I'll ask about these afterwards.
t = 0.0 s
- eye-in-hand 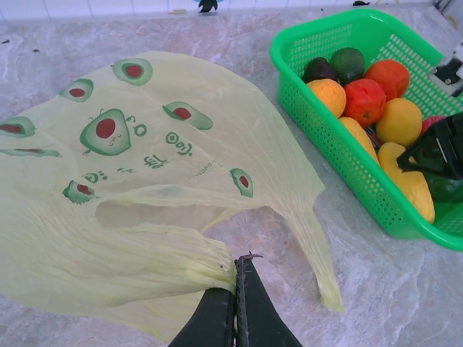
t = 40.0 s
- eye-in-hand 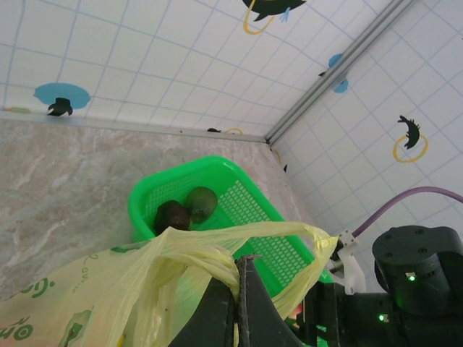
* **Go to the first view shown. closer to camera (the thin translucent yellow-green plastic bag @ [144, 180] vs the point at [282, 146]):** The thin translucent yellow-green plastic bag @ [144, 180].
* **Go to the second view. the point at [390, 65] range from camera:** 717 millimetres.
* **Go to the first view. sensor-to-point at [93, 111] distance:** 346 millimetres.
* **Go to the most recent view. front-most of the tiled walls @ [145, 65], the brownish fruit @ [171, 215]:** The brownish fruit.
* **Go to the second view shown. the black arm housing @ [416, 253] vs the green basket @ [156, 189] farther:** The green basket.
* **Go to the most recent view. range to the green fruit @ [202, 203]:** 516 millimetres.
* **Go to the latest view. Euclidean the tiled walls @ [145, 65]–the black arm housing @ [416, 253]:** 520 millimetres.
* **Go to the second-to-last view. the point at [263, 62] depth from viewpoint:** 529 millimetres.
